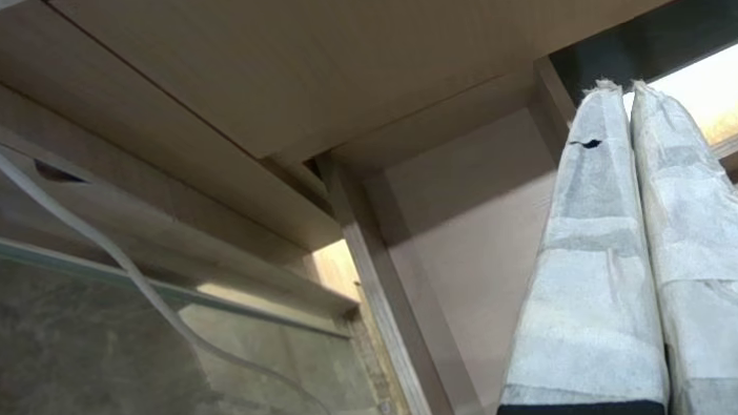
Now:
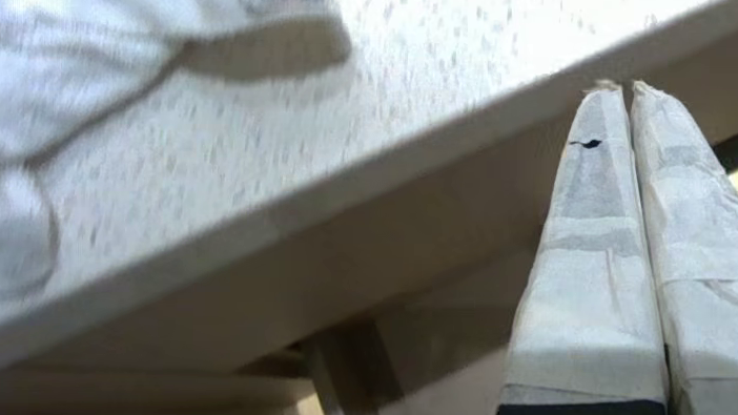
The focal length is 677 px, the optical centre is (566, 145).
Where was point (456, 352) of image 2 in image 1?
[460, 198]
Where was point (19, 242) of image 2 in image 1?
out of view
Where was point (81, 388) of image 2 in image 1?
[142, 110]
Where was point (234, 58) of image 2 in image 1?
out of view
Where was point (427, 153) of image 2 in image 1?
out of view
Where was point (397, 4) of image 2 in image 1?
out of view
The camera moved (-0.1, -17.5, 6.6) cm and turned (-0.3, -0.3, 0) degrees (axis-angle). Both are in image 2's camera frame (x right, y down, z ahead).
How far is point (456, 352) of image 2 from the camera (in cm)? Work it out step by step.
Same point in image 1: (460, 198)
Lens distortion: small
Without the rotation = (460, 198) rotated by (0.3, 0.3, 0) degrees = (464, 194)
Parallax in y = 194 - 352 = -158 px
Pixels from centre = 194 - 145 = 49 px
Depth = (focal length * move down - pixels from centre * move ahead) / parallax = (677 * (-17.5) - 49 * 6.6) / (-158) = (-11847.5 - 323.4) / (-158) = -12170.9 / (-158) = 77.0 cm
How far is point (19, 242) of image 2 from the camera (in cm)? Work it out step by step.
Same point in image 1: out of view, so can't triangulate
Depth by eye: about 22.8 cm
